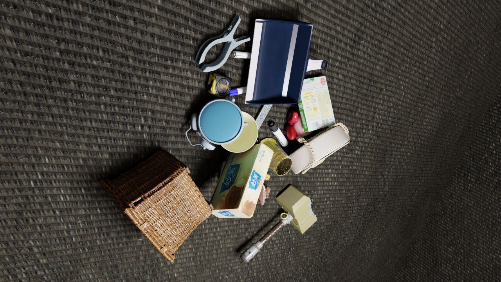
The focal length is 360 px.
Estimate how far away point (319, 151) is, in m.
1.186
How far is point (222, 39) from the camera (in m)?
0.895
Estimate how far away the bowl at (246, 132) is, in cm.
104.4
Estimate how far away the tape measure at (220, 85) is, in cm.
96.4
